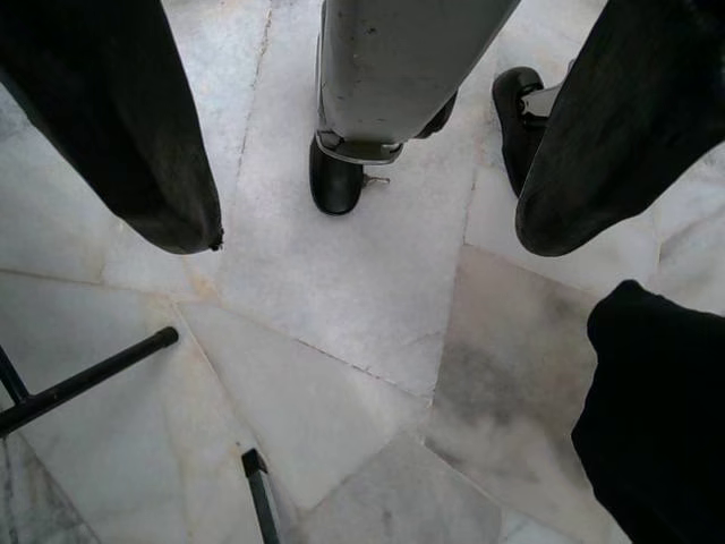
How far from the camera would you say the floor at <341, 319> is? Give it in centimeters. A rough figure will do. It's 61 cm away.
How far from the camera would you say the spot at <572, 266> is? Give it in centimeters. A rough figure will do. It's 64 cm away.
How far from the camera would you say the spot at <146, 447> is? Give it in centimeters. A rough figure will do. It's 60 cm away.
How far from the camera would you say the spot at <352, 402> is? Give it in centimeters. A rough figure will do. It's 62 cm away.
